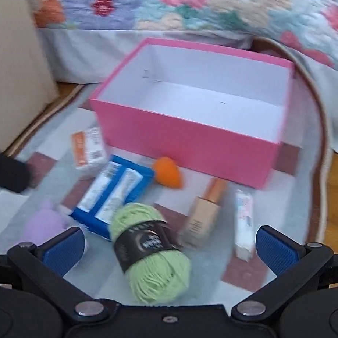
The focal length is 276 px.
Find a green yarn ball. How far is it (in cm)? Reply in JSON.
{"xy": [149, 251], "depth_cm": 28.2}
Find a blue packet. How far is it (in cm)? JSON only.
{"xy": [114, 192], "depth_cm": 39.1}
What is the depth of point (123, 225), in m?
0.310
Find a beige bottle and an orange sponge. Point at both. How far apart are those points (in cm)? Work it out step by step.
Beige bottle: pixel (204, 211), depth ≈ 37.0 cm
Orange sponge: pixel (169, 172), depth ≈ 41.7 cm
Offset across the image ≈ 7.0 cm
Depth offset = 41.7 - 37.0 = 4.7 cm
Distance = sqrt(offset across the image^2 + depth offset^2) = sqrt(7.0^2 + 4.7^2) = 8.4 cm
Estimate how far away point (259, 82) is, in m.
0.490
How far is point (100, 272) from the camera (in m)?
0.353
